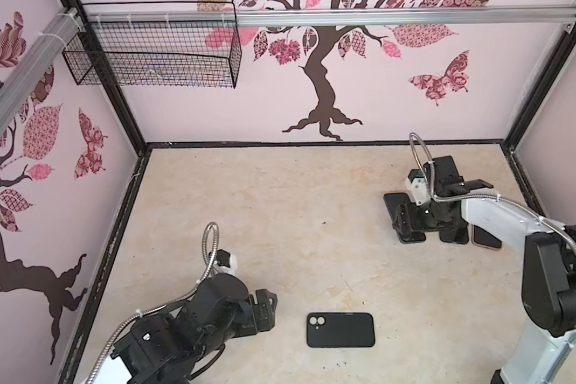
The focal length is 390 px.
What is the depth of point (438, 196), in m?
0.744
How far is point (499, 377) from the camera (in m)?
0.673
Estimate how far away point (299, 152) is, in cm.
122.8
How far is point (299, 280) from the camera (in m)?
0.948
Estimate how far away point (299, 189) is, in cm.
112.7
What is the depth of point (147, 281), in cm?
94.2
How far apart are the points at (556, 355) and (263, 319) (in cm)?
44.4
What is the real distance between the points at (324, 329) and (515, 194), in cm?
67.6
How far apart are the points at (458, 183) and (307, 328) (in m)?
0.449
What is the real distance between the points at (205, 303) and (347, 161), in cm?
75.0
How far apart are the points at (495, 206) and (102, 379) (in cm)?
60.3
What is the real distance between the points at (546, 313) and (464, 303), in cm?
41.7
